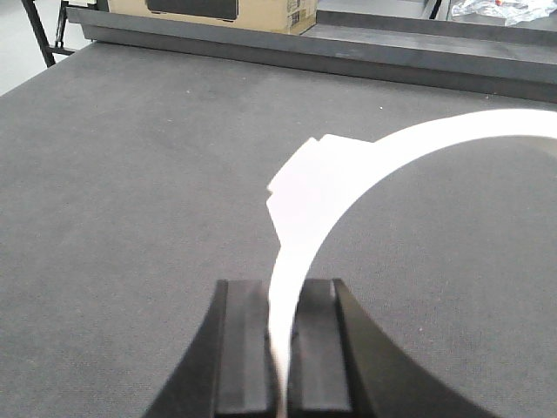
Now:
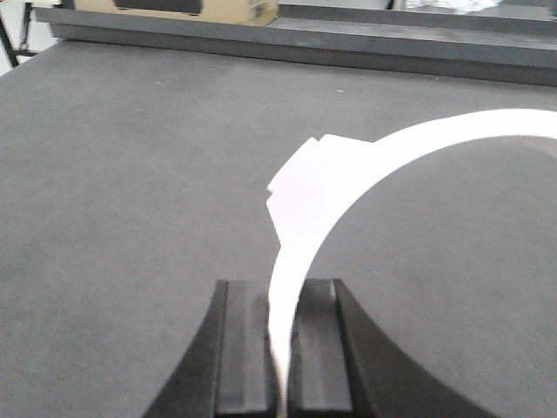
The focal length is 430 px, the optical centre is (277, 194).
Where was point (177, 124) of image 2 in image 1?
[206, 138]
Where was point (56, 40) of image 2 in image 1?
[89, 41]
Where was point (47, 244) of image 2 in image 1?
[62, 269]
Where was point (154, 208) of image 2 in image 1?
[177, 233]
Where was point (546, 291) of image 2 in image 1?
out of view
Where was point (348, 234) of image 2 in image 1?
[389, 277]
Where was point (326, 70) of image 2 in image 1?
[366, 83]
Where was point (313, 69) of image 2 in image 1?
[352, 82]
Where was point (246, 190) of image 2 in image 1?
hidden
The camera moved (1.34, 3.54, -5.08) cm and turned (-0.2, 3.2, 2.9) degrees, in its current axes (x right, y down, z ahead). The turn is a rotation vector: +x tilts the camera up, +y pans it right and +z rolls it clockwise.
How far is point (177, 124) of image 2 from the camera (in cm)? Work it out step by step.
Same point in image 1: (206, 138)
Lens distortion: small
Without the rotation = (206, 138) rotated by (0.2, -3.2, -2.9) degrees = (178, 140)
Disparity in y = 140 - 124 = 16 px
Pixels from centre = 140 - 194 = -54 px
Depth = (focal length * move down - pixels from centre * move ahead) / disparity = (430 * 3.54 - (-54) * (-5.08)) / 16 = (1522.2 - 274.32) / 16 = 1247.88 / 16 = 78.0 cm
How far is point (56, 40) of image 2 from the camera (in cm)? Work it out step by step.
Same point in image 1: (89, 41)
Lens distortion: small
Without the rotation = (89, 41) rotated by (0.2, -3.2, -2.9) degrees = (52, 46)
Disparity in y = 46 - 40 = 6 px, too small to triangulate
Estimated depth: about 116.4 cm
